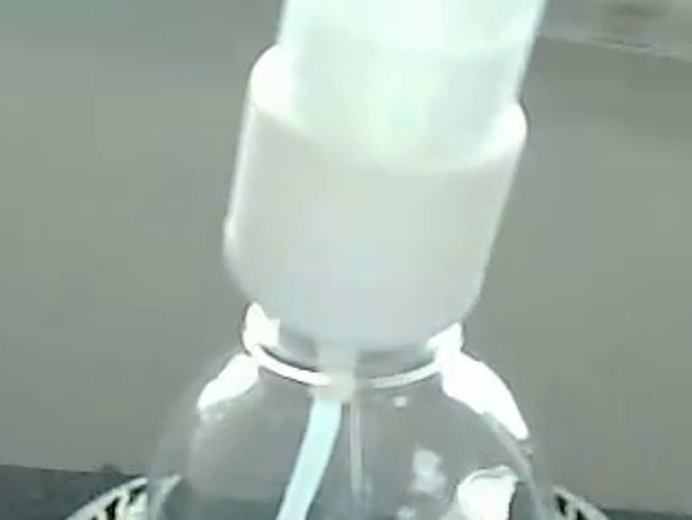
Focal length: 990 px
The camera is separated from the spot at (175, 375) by 47.2 cm.
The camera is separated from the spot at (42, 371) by 46.4 cm.
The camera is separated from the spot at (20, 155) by 43.1 cm.
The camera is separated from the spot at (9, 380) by 46.3 cm.
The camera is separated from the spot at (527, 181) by 46.4 cm.
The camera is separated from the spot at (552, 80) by 44.7 cm.
